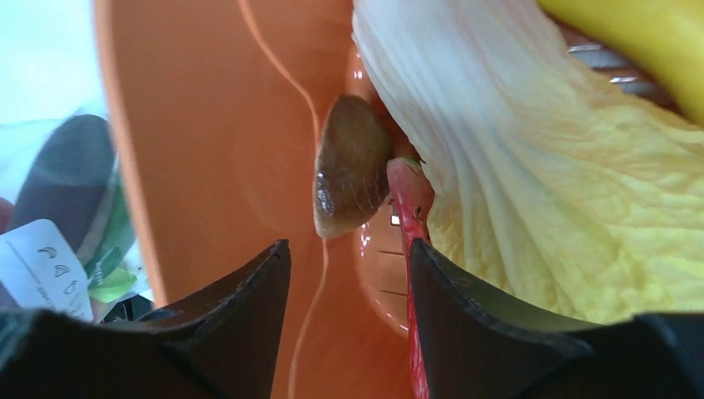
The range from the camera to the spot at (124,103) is 118 mm.
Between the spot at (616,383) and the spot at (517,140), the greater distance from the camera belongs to the spot at (517,140).
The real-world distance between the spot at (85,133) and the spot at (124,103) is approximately 215 mm.
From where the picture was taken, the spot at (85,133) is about 284 mm away.
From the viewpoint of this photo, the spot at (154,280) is 129 mm away.
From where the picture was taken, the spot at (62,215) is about 266 mm away.
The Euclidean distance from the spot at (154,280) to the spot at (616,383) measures 135 mm.
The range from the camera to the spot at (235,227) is 165 mm.
